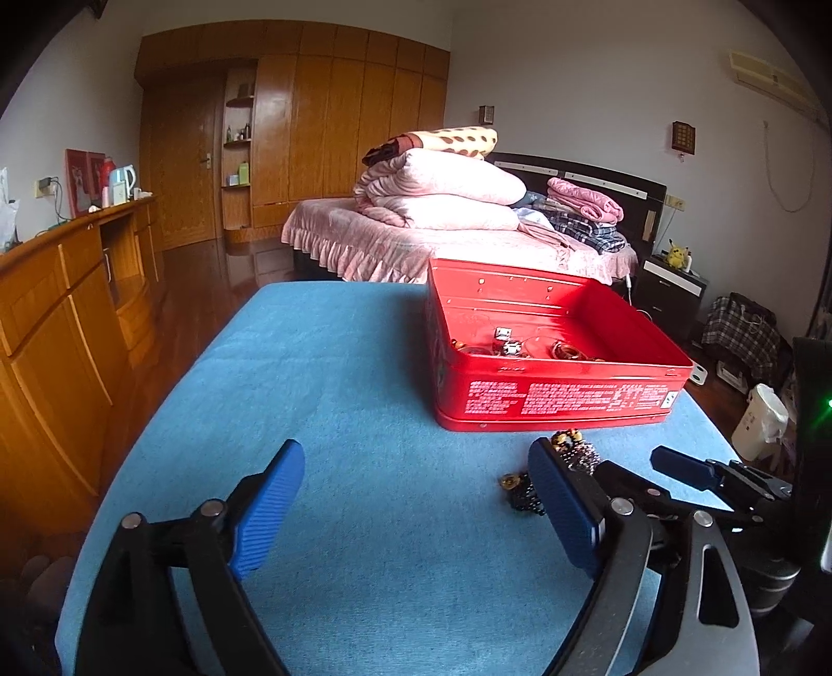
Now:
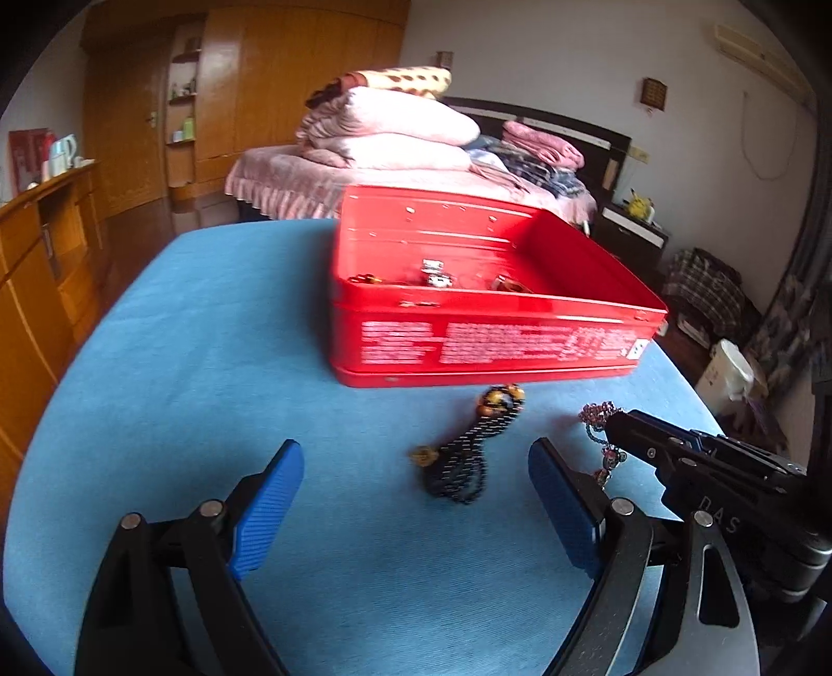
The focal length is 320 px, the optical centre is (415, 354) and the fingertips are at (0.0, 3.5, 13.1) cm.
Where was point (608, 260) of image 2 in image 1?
[645, 324]
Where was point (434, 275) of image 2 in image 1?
[507, 342]
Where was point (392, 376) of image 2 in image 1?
[485, 423]
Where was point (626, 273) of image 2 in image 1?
[660, 335]
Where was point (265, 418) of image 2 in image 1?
[383, 453]
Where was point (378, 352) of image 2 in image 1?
[478, 405]
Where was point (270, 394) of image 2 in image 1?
[384, 434]
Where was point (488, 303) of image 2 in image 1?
[558, 368]
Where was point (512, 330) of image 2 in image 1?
[573, 388]
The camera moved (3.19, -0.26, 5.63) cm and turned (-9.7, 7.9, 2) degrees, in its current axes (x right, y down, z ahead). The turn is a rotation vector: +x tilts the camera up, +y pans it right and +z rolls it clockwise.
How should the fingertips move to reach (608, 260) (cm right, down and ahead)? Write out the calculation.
In image 1: (645, 324)
Lens distortion: too large to triangulate
Depth ~ 25.8 cm
Right of the camera ~ 18.5 cm
Down from the camera ~ -9.1 cm
From the fingertips = (right, down, depth) - fingertips = (18.5, -9.1, 25.8) - (0.0, 3.5, 13.1) = (18.5, -12.6, 12.7) cm
Between the fingers? no
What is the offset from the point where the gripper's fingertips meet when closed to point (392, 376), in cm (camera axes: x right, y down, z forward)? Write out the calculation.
In image 1: (485, 423)
Lens distortion: small
Corrected for the turn = (485, 423) rotated by (9.7, -7.9, -2) degrees = (440, 365)
Disparity in x = 440 - 392 = 48 px
Pixels from centre = 440 - 415 = 25 px
Depth = (focal length * move right - pixels from centre * move ahead) / disparity = (320 * 3.19 - 25 * 5.63) / 48 = (1020.8 - 140.75) / 48 = 880.05 / 48 = 18.3 cm
Right of the camera = (x - centre x) * depth / focal length = (392 - 415) * 18.3 / 320 = -1.3 cm
Down from the camera = (y - centre y) * depth / focal length = (376 - 354) * 18.3 / 320 = 1.3 cm
From the fingertips = (right, down, depth) - fingertips = (-1.3, 1.3, 18.3) - (0.0, 3.5, 13.1) = (-1.3, -2.2, 5.2) cm
Between the fingers? no
